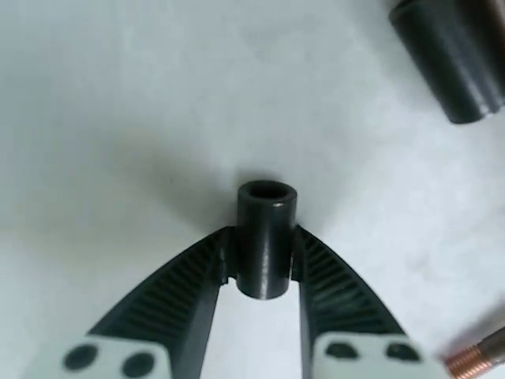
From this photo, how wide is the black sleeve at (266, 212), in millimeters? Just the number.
20
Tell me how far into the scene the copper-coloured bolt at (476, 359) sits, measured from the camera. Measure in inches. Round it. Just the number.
6
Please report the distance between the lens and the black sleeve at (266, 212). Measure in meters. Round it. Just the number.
0.12
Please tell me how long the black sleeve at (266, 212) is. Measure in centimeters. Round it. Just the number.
4
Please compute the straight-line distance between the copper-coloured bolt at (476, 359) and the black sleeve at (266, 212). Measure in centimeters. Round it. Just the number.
12
